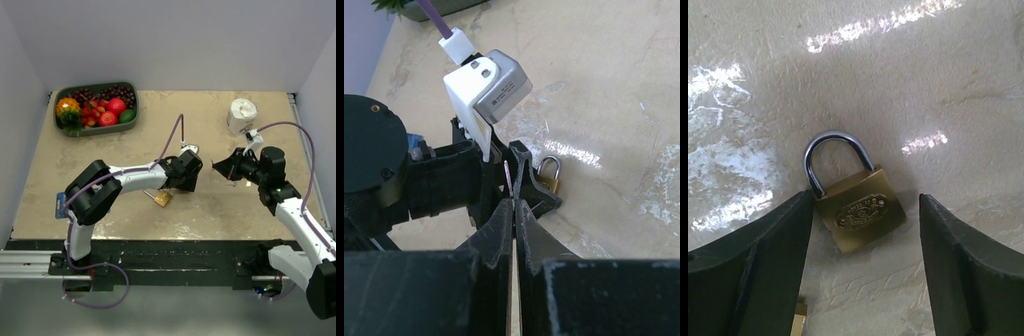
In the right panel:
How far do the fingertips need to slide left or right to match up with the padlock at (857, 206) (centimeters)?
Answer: 0.3cm left.
